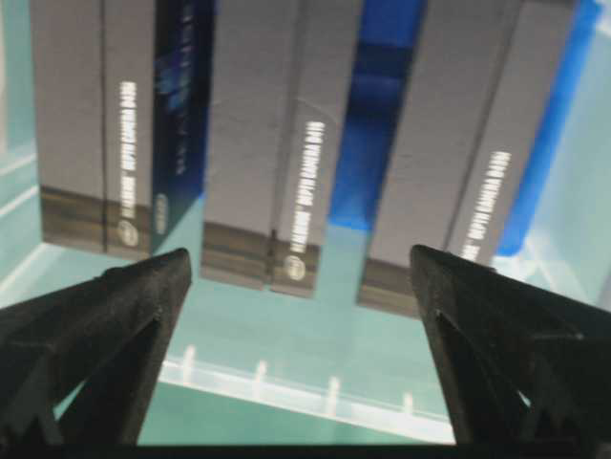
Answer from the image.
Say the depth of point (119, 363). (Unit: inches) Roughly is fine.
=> approx. 5 in
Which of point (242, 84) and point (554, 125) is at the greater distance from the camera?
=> point (554, 125)
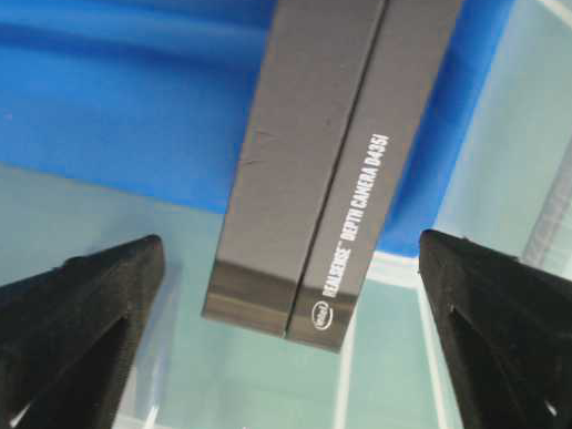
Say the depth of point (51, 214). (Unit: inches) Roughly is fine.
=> approx. 13 in
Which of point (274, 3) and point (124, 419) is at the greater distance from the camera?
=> point (274, 3)
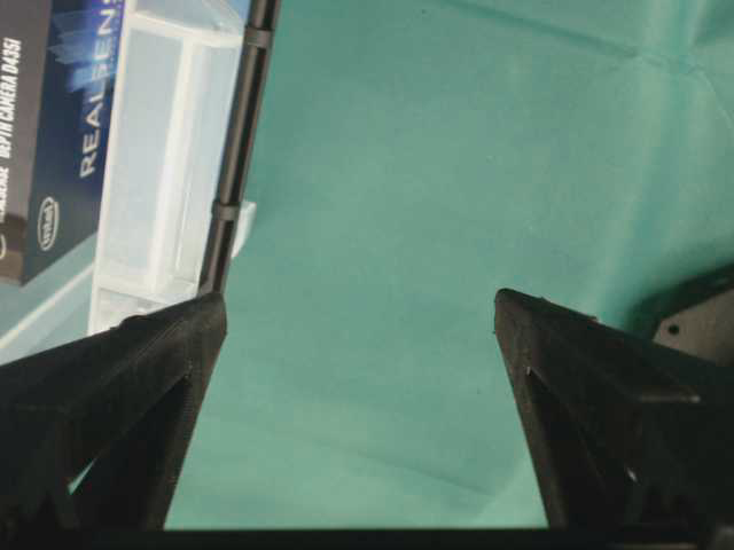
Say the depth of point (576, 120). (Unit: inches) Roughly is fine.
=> approx. 13 in
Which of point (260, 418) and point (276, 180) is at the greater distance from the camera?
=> point (260, 418)
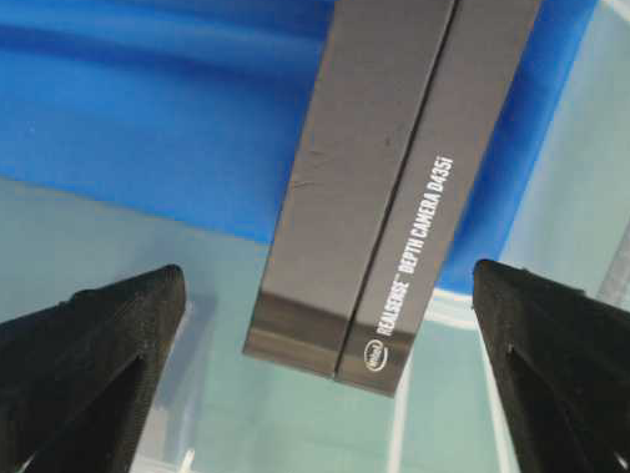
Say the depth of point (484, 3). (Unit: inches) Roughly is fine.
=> approx. 8 in
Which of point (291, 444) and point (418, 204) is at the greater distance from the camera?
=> point (291, 444)
